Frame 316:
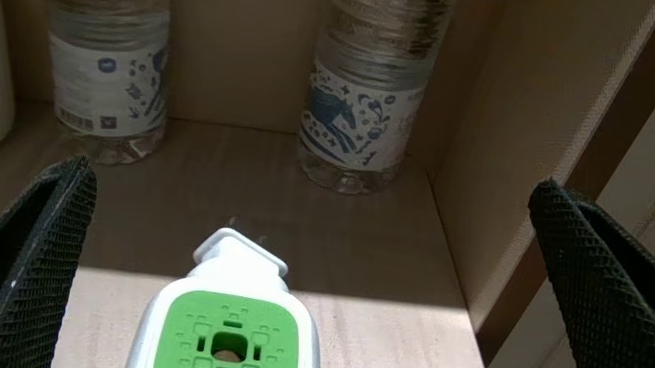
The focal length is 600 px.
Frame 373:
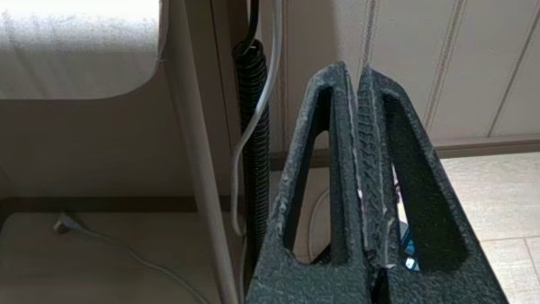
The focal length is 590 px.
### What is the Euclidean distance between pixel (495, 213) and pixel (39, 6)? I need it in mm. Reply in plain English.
888 mm or so.

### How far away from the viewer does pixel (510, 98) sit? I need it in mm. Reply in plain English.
That's 899 mm.

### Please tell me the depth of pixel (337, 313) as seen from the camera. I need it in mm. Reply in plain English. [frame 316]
Depth: 291 mm.

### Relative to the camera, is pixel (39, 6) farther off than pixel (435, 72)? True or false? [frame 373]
false

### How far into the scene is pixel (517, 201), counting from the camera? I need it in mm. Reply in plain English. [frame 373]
Approximately 977 mm.

